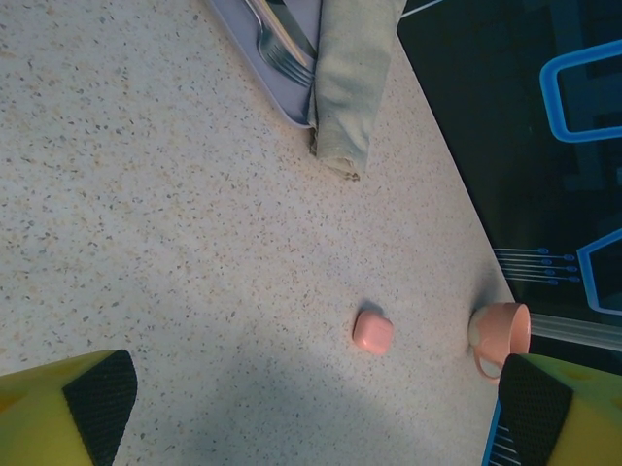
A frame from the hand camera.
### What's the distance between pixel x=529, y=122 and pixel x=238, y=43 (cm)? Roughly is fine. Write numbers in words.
forty-one centimetres

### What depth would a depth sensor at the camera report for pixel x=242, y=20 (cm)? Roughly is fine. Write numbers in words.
thirty-one centimetres

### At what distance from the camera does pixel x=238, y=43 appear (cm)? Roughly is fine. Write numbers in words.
thirty centimetres

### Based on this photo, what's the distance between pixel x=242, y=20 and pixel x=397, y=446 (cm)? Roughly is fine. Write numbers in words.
fifty-four centimetres

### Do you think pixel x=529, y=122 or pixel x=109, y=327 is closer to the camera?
pixel x=109, y=327

